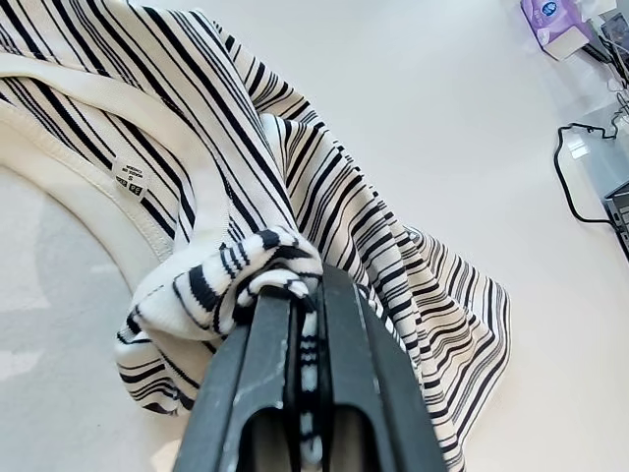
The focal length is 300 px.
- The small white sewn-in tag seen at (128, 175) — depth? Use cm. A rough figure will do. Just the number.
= 13
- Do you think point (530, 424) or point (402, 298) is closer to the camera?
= point (402, 298)
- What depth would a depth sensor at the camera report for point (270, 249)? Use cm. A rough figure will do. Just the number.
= 7
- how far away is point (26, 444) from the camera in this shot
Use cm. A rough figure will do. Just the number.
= 10
